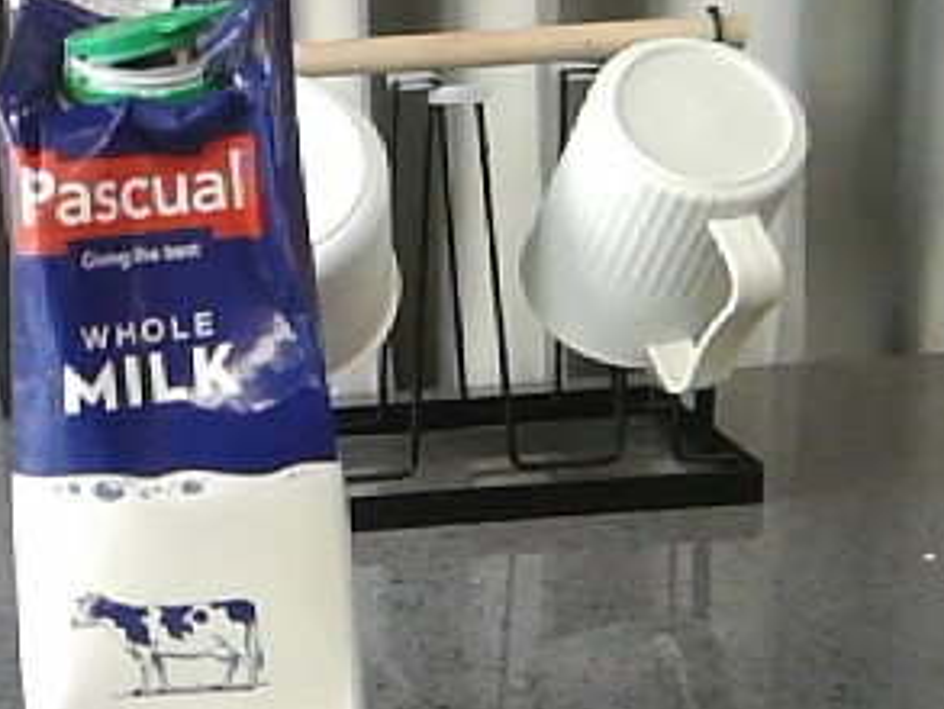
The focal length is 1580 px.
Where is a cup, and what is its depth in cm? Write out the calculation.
Location: (649, 269)
Endpoints: (609, 362), (744, 55)
Size in pixels = √((744 − 609)² + (362 − 55)²) = 335 px
Real size ≈ 11.7 cm
Distance = focal length × real size / size in pixels = 1580 × 11.7 / 335 = 55.2 cm
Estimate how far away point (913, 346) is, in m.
0.810
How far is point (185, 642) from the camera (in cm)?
31.6
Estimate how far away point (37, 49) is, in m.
0.316
